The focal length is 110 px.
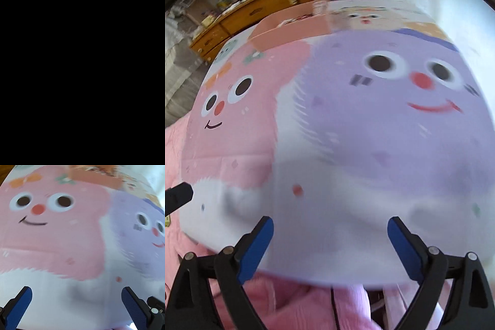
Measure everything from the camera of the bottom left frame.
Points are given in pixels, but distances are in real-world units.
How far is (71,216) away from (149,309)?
0.784 ft

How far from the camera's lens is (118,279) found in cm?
22.8

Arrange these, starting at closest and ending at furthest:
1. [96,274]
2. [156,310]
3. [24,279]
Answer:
1. [156,310]
2. [24,279]
3. [96,274]

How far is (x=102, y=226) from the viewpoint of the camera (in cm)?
25.9

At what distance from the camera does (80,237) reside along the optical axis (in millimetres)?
238

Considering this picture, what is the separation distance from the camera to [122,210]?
29.6 centimetres

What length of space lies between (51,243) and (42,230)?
4.0cm

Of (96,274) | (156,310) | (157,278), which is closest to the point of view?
(156,310)

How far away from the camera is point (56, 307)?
18.4cm

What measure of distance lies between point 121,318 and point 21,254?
274 mm

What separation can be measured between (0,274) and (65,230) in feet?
0.59

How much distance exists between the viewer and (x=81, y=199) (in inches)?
10.79

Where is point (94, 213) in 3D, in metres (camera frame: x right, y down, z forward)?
(0.032, -0.090, 0.268)

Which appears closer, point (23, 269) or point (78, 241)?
point (23, 269)

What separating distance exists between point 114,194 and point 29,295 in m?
0.35

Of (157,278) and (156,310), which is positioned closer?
(156,310)

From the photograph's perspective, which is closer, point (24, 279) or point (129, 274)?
point (24, 279)

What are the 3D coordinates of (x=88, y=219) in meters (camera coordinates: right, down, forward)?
(0.015, -0.068, 0.257)

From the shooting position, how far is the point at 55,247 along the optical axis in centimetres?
22.0

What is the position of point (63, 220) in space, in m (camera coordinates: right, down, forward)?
(-0.044, -0.063, 0.242)

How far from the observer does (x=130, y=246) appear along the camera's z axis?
0.857 ft

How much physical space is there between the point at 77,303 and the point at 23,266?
0.14 metres

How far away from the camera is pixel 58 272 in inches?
8.12
